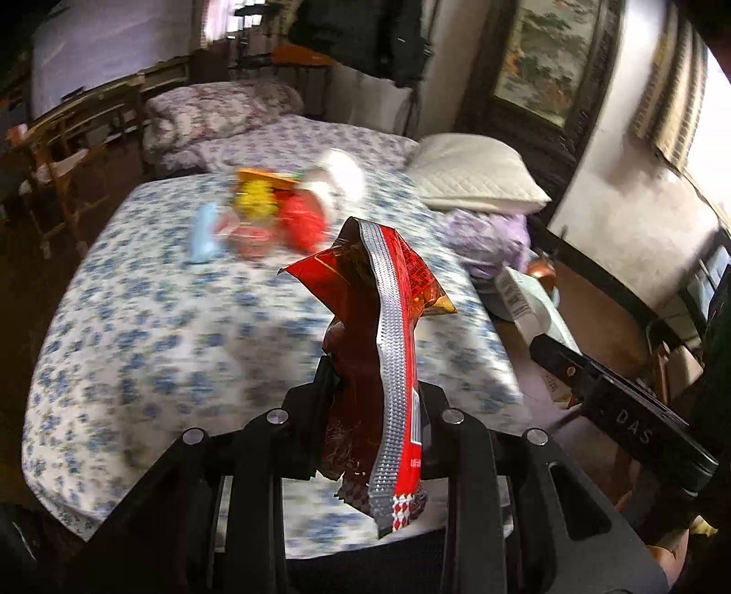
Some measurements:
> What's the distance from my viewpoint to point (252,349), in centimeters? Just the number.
20.6
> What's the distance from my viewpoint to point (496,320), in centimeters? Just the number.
96.1
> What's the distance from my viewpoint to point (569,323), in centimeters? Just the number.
102.9
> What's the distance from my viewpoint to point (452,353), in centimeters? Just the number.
23.2
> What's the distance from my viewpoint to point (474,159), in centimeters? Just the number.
64.4
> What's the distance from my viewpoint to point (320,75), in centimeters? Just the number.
141.5
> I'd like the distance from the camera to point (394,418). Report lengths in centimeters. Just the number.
6.9
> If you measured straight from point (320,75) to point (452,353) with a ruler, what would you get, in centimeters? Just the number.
192.3
